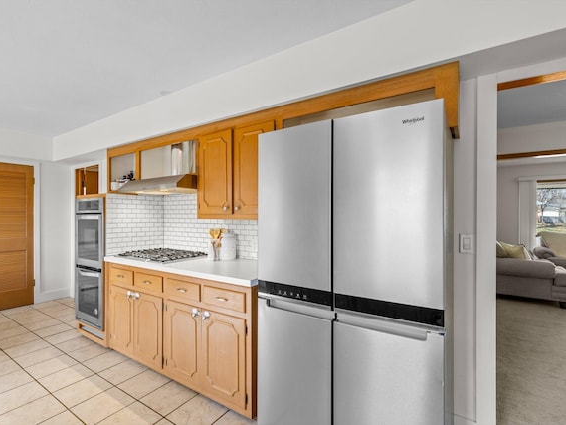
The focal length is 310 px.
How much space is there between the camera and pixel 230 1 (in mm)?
1673

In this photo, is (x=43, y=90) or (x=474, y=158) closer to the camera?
(x=474, y=158)

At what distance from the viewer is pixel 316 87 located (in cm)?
201

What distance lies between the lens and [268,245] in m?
1.82

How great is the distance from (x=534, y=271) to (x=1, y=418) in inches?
242

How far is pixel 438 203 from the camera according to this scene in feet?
4.22

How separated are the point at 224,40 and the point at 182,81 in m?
0.80

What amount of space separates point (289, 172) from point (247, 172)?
0.80m

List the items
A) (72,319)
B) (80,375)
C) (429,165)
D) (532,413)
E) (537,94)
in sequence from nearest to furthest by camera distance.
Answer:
(429,165)
(532,413)
(80,375)
(537,94)
(72,319)

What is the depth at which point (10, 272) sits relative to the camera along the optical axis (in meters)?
4.46

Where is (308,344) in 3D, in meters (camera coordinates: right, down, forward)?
(0.14, 0.70, 1.63)

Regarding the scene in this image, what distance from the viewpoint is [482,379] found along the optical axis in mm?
1840

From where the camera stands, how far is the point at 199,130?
9.20 ft

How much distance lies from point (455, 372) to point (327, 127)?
168 cm

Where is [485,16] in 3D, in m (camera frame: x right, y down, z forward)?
(0.98, -0.94, 1.49)

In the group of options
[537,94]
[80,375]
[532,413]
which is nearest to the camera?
[532,413]

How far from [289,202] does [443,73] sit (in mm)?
1075

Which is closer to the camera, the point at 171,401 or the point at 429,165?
the point at 429,165

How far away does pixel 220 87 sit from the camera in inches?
101

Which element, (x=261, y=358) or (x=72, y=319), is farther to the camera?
(x=72, y=319)

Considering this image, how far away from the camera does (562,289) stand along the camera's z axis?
4438 millimetres

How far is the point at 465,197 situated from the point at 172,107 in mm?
2582

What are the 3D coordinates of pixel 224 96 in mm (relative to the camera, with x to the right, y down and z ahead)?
(-486, -962, 2541)
